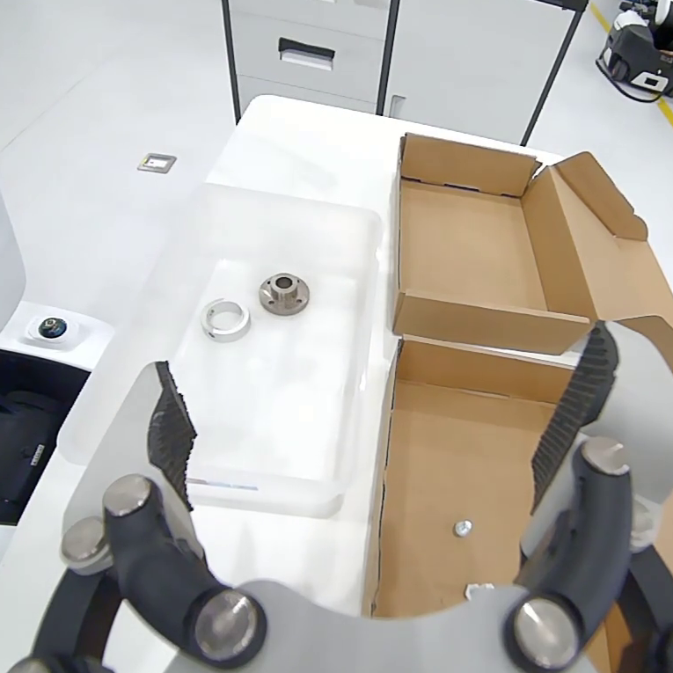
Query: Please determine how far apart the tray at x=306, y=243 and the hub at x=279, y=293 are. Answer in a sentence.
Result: Going straight from the tray to the hub covers 7.9 centimetres.
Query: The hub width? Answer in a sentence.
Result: For the hub, the width is 5.5 centimetres.
